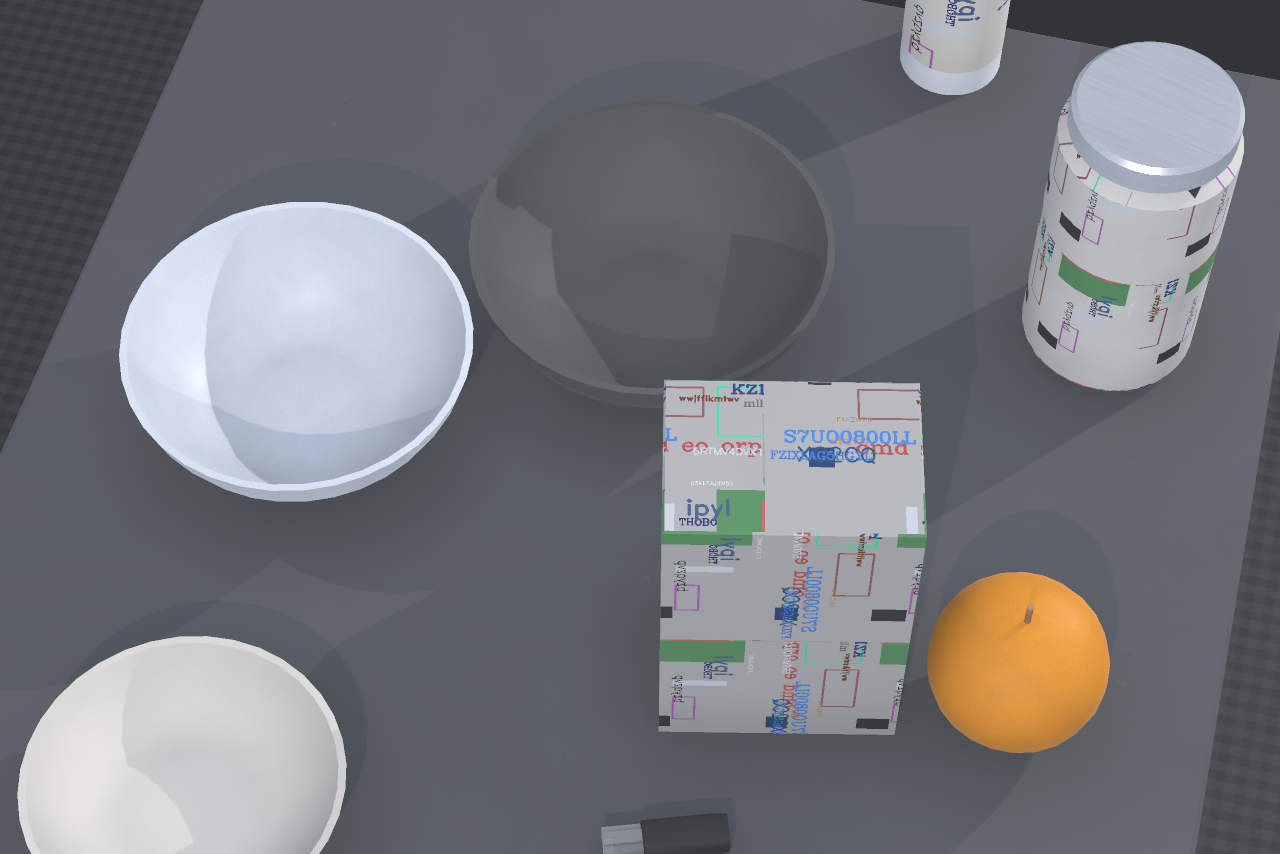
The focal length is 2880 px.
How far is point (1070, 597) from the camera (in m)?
1.083
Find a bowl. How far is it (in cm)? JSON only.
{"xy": [297, 350], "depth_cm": 121.0}
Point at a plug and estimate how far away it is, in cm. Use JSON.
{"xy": [670, 836], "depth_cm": 107.7}
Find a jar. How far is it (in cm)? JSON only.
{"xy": [1132, 214], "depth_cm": 109.9}
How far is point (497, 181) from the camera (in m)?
1.200
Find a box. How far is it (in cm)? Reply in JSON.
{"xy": [788, 554], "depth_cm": 100.2}
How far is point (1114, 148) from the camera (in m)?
1.086
